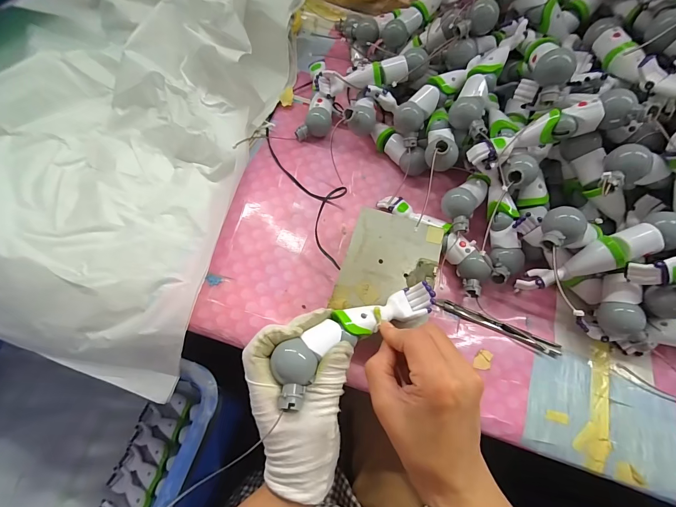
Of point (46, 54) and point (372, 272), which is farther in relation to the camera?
point (46, 54)

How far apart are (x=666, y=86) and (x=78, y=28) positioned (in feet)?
2.689

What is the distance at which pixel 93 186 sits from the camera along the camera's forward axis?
0.409m

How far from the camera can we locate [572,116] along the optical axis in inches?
13.12

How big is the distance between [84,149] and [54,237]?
142 millimetres

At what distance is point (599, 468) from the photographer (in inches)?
12.28

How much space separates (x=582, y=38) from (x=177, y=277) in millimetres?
553

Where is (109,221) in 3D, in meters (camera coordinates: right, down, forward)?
(-0.262, -0.037, 0.382)

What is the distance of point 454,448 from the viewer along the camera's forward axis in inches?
8.44

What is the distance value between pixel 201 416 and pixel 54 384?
40.9 cm

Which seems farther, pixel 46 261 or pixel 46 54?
pixel 46 54

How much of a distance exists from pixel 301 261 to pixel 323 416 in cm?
18.1

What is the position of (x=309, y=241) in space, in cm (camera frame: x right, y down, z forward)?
(-3.4, -1.4, 39.5)

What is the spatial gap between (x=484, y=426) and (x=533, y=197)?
9.91 inches

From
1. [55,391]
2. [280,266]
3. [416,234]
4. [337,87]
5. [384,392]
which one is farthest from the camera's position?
[55,391]

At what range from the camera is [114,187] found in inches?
15.91

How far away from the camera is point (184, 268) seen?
36.5 cm

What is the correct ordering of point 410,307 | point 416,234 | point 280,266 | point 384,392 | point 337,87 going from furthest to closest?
point 337,87
point 280,266
point 416,234
point 410,307
point 384,392

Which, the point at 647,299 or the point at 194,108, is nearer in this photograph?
the point at 647,299

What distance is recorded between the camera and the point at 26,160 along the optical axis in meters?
0.432

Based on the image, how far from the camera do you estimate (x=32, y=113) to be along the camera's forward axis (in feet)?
1.475

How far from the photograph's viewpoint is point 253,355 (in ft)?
0.841

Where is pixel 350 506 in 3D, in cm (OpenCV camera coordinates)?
(1.5, 31.9, 42.0)
